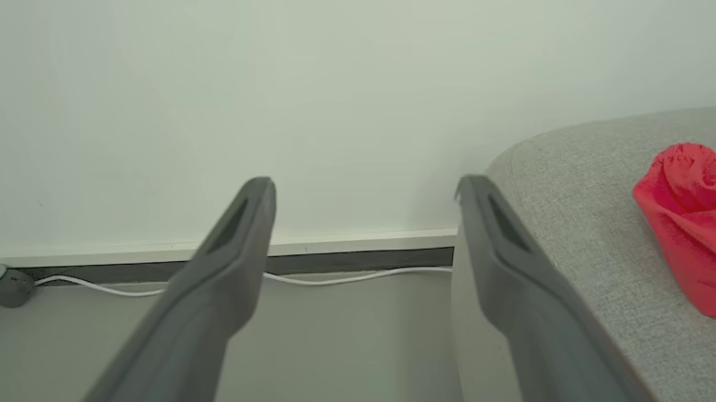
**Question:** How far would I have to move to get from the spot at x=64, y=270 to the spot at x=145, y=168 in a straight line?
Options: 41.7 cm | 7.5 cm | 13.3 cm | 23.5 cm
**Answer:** 23.5 cm

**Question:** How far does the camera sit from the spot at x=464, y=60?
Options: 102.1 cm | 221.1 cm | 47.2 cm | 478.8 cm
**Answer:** 47.2 cm

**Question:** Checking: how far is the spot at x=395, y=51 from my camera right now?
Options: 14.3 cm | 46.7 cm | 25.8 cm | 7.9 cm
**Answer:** 46.7 cm

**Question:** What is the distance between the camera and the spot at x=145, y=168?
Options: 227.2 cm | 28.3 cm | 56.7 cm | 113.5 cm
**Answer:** 56.7 cm

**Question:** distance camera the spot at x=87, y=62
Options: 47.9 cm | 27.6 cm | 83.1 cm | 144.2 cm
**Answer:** 47.9 cm

